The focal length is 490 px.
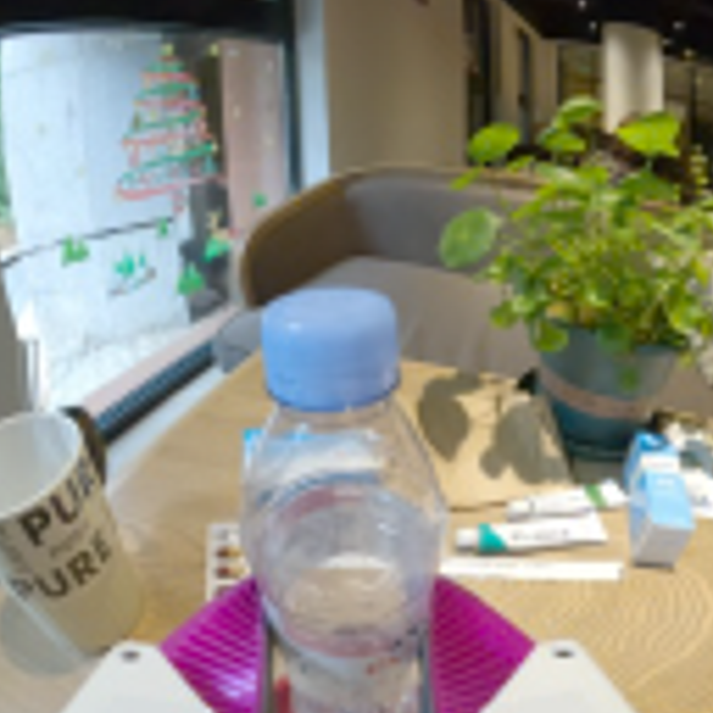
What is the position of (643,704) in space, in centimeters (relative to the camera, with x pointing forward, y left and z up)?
(18.4, -16.8, -19.6)

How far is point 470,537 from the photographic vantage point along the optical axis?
0.307 m

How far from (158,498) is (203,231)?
3.623 feet

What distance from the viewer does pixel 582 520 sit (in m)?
0.318

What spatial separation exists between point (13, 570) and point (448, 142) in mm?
3163

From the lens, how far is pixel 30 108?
27.58 inches

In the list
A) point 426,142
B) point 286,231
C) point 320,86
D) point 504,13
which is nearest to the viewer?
point 286,231

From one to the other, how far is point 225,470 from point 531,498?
0.811 ft

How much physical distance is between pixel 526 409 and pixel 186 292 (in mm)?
1109

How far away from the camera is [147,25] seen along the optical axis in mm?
881

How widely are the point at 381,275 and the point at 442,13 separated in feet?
7.363

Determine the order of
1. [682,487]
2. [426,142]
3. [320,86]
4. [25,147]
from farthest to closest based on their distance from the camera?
[426,142]
[320,86]
[25,147]
[682,487]

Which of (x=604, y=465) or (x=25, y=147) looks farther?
(x=25, y=147)

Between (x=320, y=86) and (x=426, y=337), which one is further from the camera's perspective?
(x=320, y=86)

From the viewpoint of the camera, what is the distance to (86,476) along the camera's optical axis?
20.9 cm

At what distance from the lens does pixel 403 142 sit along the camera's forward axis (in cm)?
222.7

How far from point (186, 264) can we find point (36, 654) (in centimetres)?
117.5

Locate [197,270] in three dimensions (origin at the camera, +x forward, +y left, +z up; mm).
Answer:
(1321, 449, 250)

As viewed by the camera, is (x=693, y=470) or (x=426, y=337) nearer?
(x=693, y=470)

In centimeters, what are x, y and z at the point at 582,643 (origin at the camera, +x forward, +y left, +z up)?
(23.3, -13.8, -17.1)

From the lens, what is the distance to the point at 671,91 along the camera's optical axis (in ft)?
13.154

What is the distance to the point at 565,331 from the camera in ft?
1.082

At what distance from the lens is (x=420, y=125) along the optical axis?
2.399 metres
